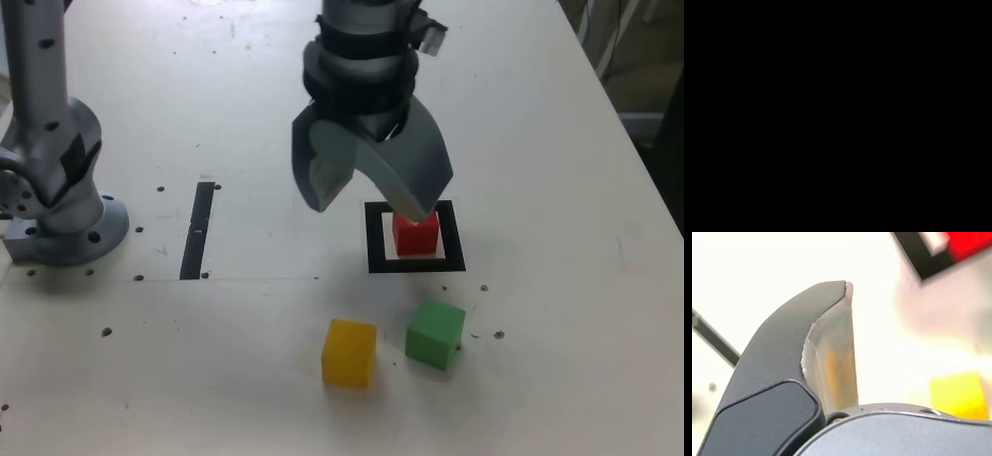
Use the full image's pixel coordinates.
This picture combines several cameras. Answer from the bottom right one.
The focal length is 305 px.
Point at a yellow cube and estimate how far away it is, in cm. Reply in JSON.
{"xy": [958, 393], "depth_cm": 24.5}
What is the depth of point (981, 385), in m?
0.261
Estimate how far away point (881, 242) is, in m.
0.203
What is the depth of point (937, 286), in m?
0.216
